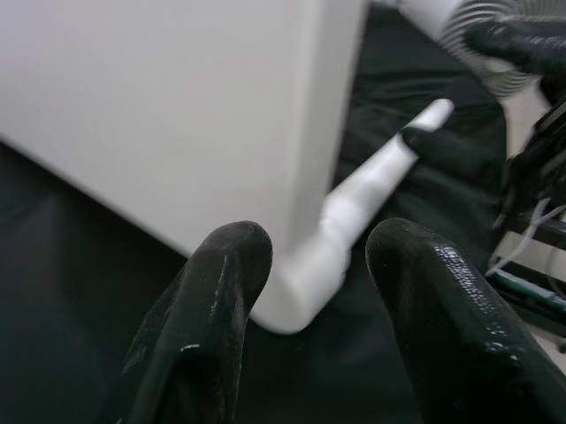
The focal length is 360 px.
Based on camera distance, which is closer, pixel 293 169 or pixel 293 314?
pixel 293 169

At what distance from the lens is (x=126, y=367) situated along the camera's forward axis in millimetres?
57

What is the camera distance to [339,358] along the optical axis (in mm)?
199

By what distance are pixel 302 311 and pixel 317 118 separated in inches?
4.11

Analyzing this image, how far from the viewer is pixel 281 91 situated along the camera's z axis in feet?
0.419

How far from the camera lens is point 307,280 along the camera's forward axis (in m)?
0.190

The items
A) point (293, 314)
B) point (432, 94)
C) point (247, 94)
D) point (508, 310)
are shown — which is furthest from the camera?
point (432, 94)

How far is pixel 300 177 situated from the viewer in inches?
5.84

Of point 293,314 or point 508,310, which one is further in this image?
point 293,314

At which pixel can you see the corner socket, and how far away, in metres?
(300, 274), 0.188 metres

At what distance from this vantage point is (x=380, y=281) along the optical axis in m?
0.094

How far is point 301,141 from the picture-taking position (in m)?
0.137

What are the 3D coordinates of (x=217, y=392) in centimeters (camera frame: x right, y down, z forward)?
(-1.2, 3.1, 6.0)

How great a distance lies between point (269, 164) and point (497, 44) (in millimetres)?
110

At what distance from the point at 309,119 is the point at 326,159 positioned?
0.096ft

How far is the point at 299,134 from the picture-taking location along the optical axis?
0.441ft

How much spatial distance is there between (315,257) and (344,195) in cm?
6.1

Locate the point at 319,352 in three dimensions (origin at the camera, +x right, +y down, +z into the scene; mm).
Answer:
(18, 80, 202)
